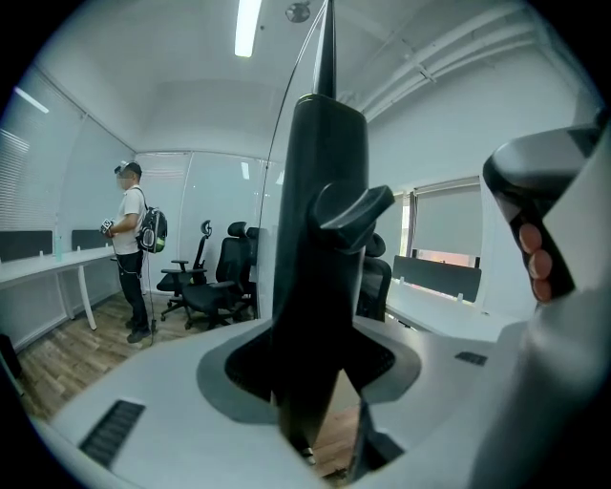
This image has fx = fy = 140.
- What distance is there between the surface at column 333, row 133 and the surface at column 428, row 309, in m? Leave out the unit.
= 1.019
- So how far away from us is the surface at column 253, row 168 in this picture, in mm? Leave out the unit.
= 2101
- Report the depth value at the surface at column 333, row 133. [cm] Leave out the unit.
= 7.2
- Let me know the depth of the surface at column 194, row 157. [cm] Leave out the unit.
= 172.9
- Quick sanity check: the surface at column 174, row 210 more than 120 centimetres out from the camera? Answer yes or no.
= yes
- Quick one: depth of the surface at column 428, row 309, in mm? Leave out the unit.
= 658
